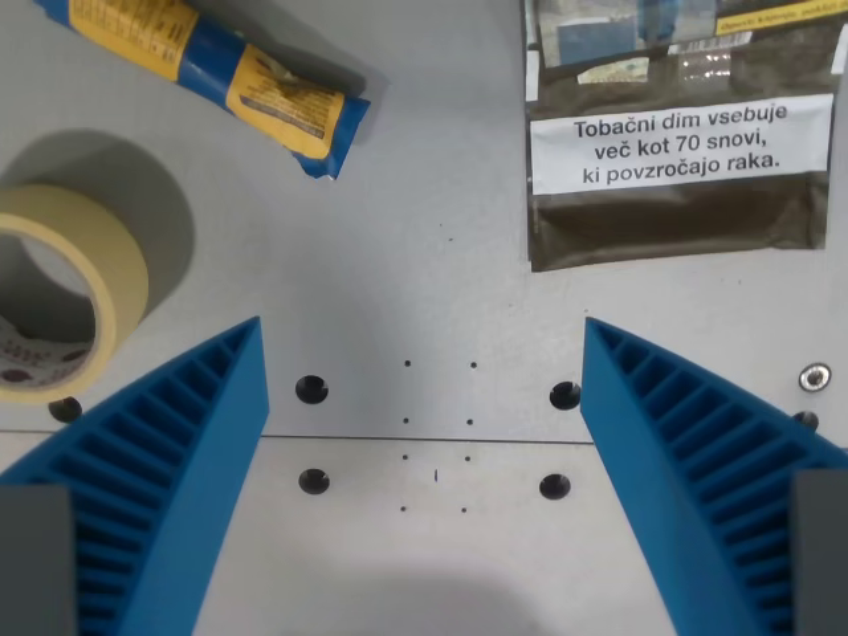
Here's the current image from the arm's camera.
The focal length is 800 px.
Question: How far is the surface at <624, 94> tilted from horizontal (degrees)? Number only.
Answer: 18

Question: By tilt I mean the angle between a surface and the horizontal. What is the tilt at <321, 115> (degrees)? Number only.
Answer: 33

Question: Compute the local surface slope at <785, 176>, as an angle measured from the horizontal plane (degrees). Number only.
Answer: 6

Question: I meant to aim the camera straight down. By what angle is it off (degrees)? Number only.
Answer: 24

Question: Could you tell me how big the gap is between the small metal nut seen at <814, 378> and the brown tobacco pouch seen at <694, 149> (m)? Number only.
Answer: 0.071

